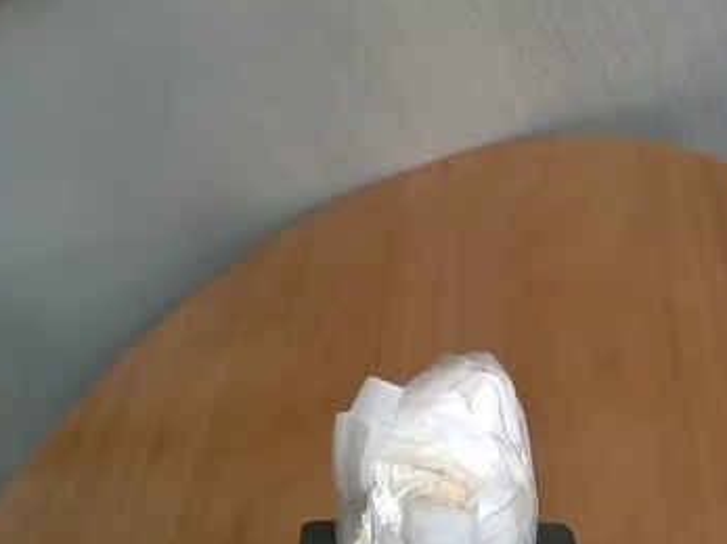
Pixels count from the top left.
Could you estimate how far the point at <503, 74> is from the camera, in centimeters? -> Approx. 48.3 cm.
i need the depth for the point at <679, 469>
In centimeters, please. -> Approx. 28.0 cm.
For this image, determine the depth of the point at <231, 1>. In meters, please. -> Approx. 0.511 m.
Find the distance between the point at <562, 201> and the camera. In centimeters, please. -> Approx. 43.2 cm.
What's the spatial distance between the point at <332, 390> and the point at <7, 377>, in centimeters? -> Approx. 76.9 cm.
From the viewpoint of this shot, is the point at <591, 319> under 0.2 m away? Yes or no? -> No.
